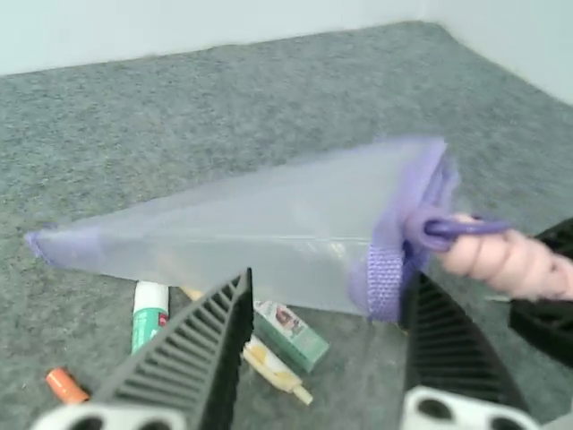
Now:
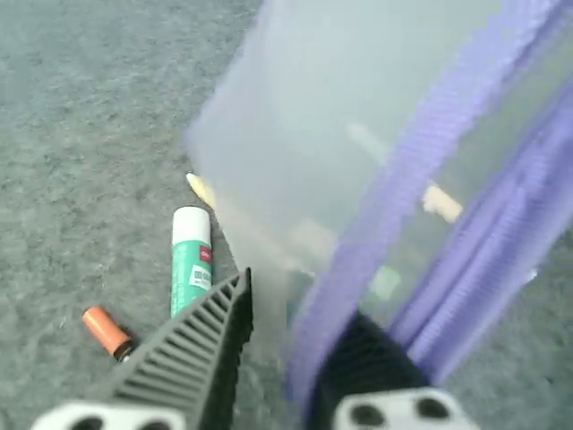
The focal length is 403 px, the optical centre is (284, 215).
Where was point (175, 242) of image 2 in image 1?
[137, 309]
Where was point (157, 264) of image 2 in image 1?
[117, 329]
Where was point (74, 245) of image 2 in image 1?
[40, 310]
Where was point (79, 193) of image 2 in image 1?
[48, 262]
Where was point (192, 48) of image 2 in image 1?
[160, 137]
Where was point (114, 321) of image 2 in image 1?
[75, 381]
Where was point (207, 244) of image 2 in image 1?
[165, 311]
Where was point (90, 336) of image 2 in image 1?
[51, 396]
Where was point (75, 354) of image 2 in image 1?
[36, 412]
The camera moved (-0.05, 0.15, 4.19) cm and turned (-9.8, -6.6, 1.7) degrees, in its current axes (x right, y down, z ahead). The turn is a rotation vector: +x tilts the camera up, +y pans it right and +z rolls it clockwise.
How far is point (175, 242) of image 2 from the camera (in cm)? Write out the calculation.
Match in image 1: (137, 309)
Lens distortion: small
Corrected for the turn = (137, 309) rotated by (9.8, 6.6, -1.7) degrees = (192, 240)
Shift in x = 192 − 175 = 17 px
Pixels from centre = 192 − 284 = -92 px
Depth = (focal length × move right − pixels from centre × move ahead) ÷ shift = (403 × (-0.05) − (-92) × 4.19) ÷ 17 = (-20.15 − (-385.48)) ÷ 17 = 365.33 ÷ 17 = 21.5 cm
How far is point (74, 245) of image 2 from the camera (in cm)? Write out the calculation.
Match in image 1: (40, 310)
Lens distortion: small
Corrected for the turn = (40, 310) rotated by (9.8, 6.6, -1.7) degrees = (106, 242)
Shift in x = 106 − 74 = 32 px
Pixels from centre = 106 − 284 = -178 px
Depth = (focal length × move right − pixels from centre × move ahead) ÷ shift = (403 × (-0.05) − (-178) × 4.19) ÷ 32 = (-20.15 − (-745.82)) ÷ 32 = 725.67 ÷ 32 = 22.7 cm
